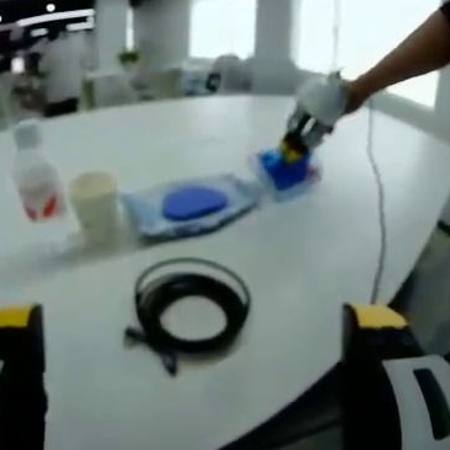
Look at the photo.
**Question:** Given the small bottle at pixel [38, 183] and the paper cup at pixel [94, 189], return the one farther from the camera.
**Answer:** the paper cup

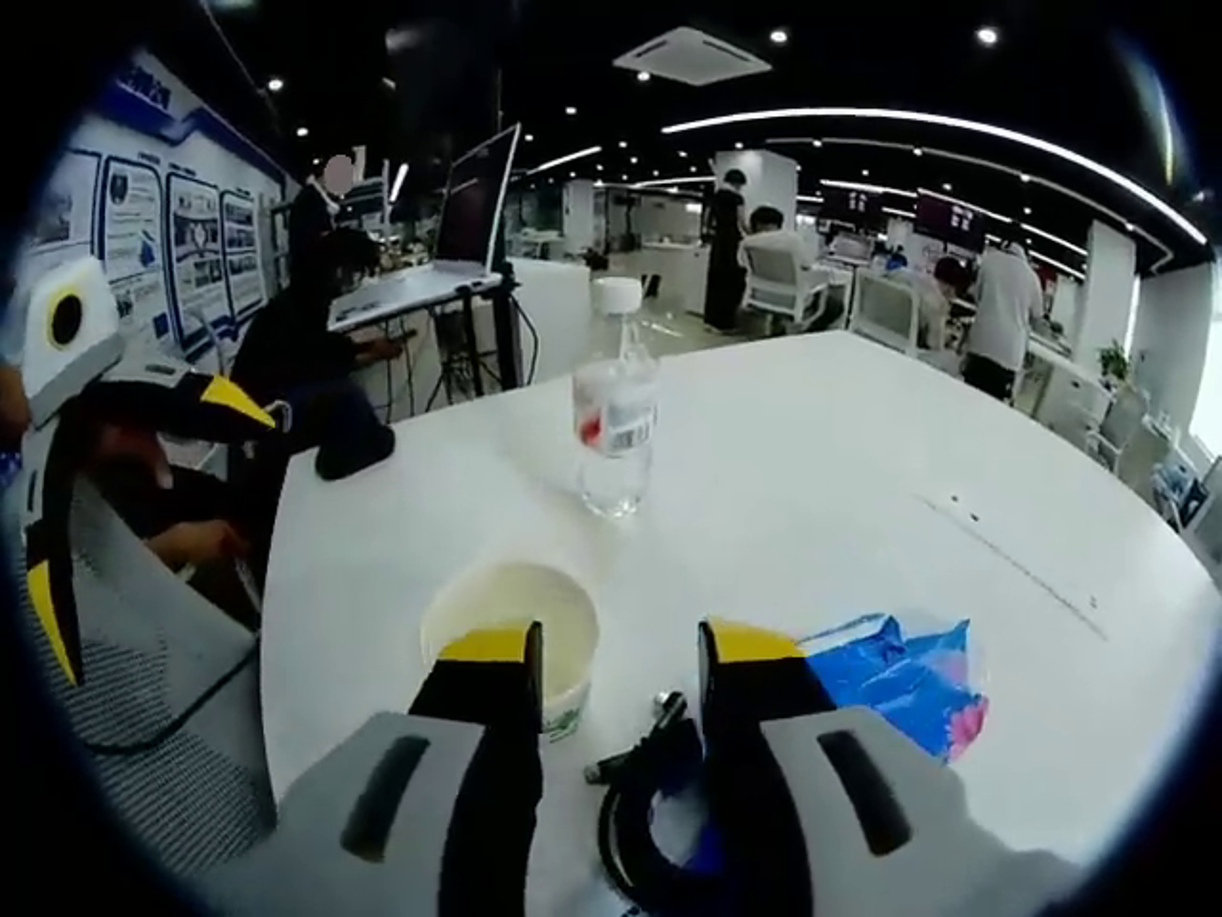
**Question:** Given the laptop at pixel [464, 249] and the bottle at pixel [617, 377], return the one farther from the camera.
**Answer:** the laptop

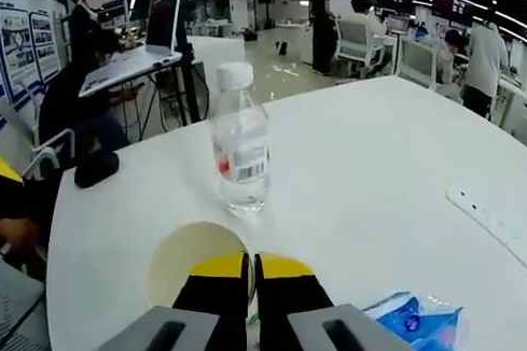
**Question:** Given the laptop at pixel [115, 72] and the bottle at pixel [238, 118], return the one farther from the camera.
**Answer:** the laptop

